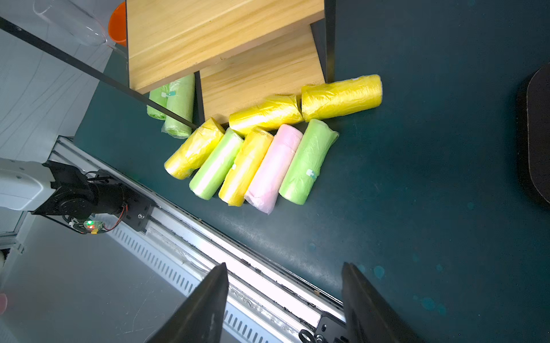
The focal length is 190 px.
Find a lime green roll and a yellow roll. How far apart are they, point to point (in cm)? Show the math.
Lime green roll: pixel (319, 137), depth ≈ 33.3 cm
Yellow roll: pixel (342, 98), depth ≈ 33.1 cm
Gap across the image ≈ 7.4 cm
Depth gap = 33.3 - 33.1 = 0.2 cm
Total distance = sqrt(gap across the image^2 + depth gap^2) = sqrt(7.4^2 + 0.2^2) = 7.4 cm
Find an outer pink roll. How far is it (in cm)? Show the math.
Position in the image: (262, 192)
Edge pixels: (256, 207), (296, 128)
Size in the image = sqrt((296 - 256)^2 + (207 - 128)^2) = 89 px
Physical size ≈ 14.9 cm
Depth = focal length * physical size / size in the image = 190 * 14.9 / 89 = 31.8 cm
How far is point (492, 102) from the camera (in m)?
0.31
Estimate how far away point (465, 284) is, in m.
0.29
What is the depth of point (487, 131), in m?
0.31
